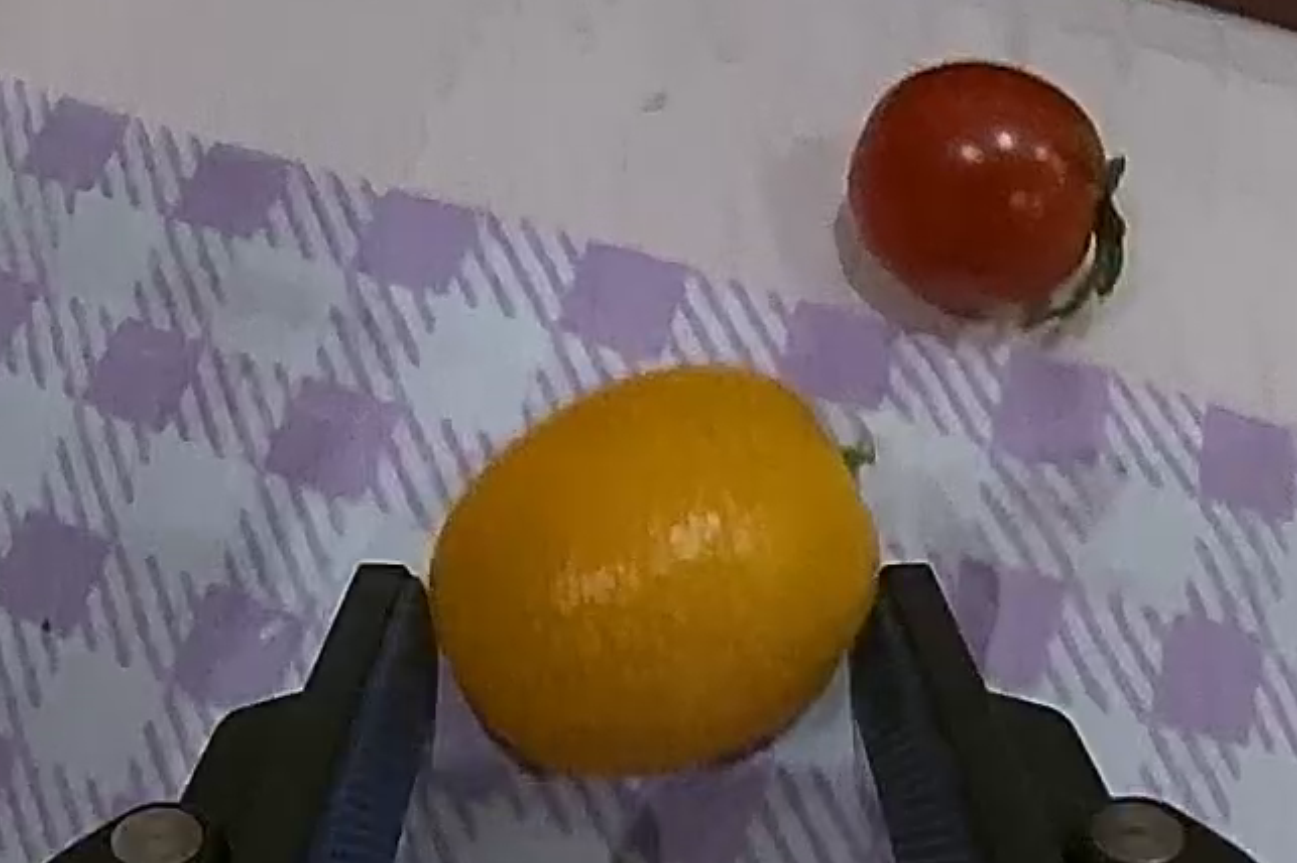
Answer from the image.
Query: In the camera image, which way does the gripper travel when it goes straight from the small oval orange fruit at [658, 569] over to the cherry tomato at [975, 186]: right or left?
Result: Right
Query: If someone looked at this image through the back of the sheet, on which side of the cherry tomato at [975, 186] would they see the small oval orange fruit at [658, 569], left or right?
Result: Right
